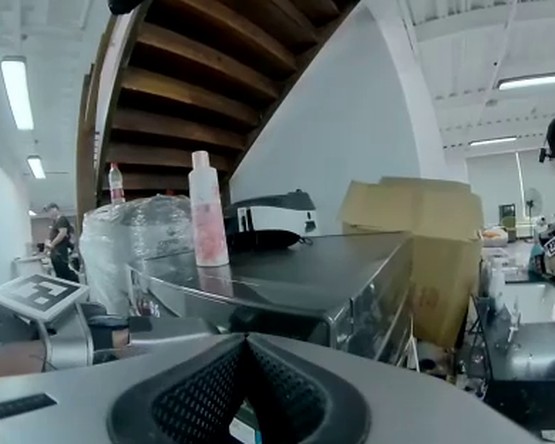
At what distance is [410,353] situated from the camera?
526 millimetres

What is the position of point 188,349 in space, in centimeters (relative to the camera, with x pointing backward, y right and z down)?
(-8.3, -3.9, 5.8)

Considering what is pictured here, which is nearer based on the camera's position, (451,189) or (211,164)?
(451,189)

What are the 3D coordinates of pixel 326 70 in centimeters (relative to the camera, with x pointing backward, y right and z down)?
(-144.6, 39.6, -115.2)

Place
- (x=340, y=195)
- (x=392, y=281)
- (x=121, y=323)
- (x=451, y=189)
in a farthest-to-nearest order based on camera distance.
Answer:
(x=340, y=195) > (x=451, y=189) > (x=392, y=281) > (x=121, y=323)

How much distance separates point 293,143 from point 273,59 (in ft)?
2.159

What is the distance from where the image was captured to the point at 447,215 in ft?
2.293

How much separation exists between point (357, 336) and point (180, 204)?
965mm

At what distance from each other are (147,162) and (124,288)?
1.052 m

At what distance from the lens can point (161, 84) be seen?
1.067 meters

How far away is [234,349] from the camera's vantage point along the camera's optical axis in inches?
3.61

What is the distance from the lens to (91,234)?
30.73 inches

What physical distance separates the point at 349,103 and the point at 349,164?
44.9 cm

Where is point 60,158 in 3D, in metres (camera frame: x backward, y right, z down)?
(-2.483, -3.590, -1.097)

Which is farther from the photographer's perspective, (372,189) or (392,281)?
(372,189)

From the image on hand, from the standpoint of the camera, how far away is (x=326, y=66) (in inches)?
56.70

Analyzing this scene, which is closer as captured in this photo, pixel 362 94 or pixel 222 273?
pixel 222 273

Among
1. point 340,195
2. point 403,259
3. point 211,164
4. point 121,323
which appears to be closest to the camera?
point 121,323

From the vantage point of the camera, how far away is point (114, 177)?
89.4cm

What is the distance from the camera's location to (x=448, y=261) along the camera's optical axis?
2.127ft

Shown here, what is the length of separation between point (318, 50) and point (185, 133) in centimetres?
121.1

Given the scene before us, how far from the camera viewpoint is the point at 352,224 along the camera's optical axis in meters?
0.869

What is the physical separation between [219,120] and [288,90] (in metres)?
0.613
